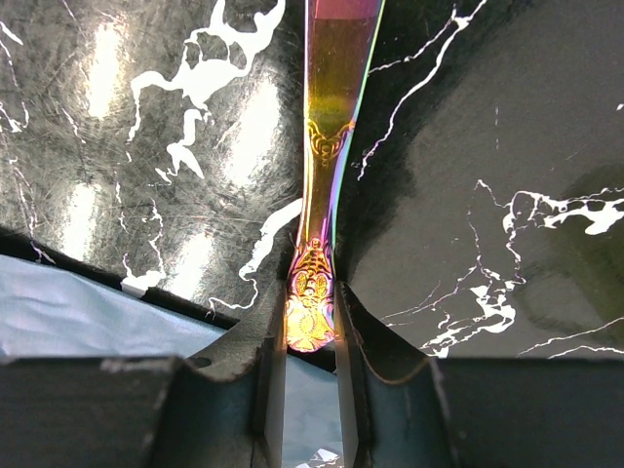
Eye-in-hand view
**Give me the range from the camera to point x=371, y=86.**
3.9 inches

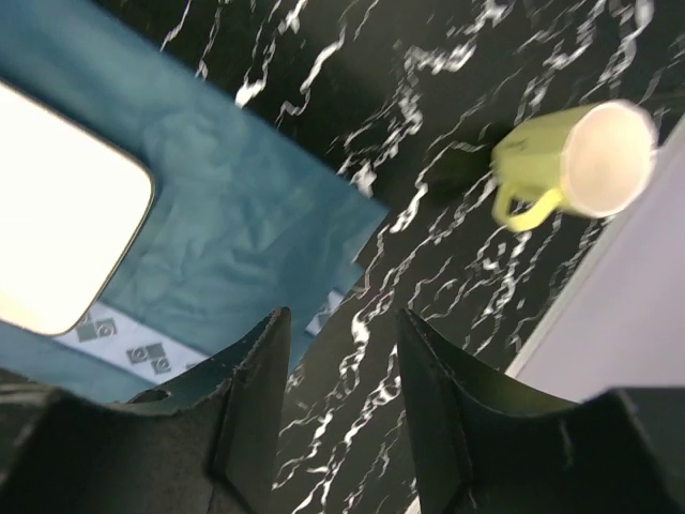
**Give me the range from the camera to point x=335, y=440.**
17.3 inches

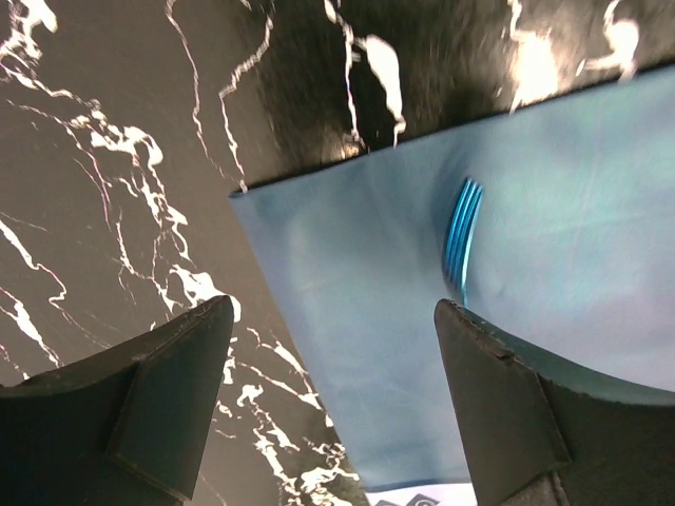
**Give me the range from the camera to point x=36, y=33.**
6.0 inches

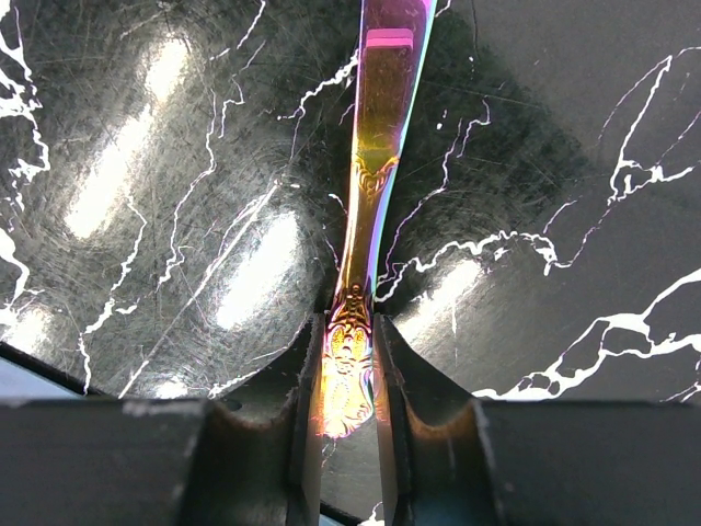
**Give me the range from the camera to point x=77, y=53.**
4.6 inches

